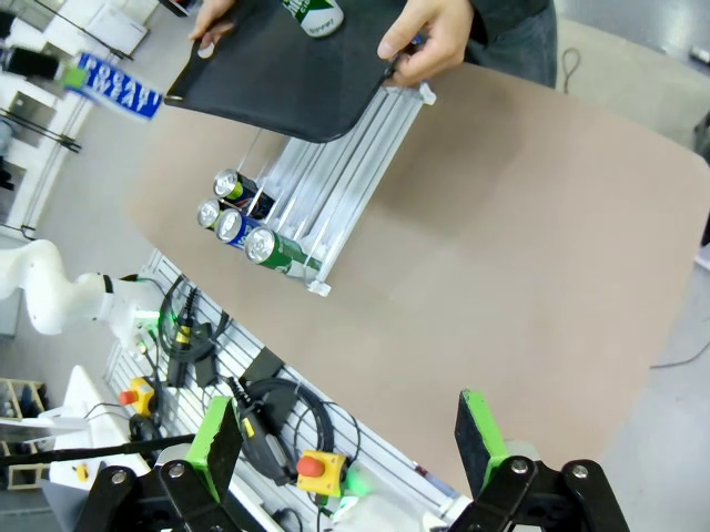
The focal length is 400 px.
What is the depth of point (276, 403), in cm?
79.1
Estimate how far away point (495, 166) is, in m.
0.558
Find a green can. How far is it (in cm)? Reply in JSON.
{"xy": [270, 249], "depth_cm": 52.3}
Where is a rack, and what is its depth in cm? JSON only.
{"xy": [322, 185], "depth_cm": 67.4}
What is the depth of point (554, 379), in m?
0.469
